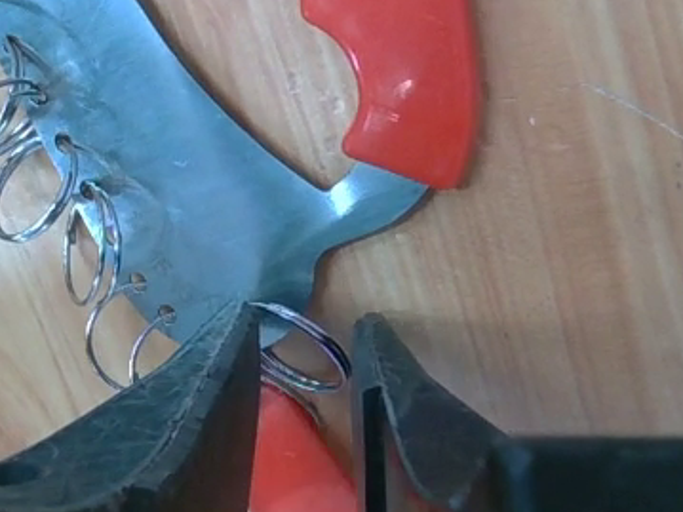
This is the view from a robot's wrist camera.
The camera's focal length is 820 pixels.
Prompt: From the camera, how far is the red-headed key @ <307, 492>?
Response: 166 millimetres

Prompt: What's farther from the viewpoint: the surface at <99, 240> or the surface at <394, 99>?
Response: the surface at <99, 240>

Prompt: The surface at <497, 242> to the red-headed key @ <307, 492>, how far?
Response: 66 millimetres

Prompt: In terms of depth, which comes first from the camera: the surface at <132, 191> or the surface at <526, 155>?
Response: the surface at <526, 155>

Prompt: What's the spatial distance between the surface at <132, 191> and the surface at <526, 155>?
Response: 74 millimetres

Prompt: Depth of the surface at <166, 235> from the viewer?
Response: 156 millimetres

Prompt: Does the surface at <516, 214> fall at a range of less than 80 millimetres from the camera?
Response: nope

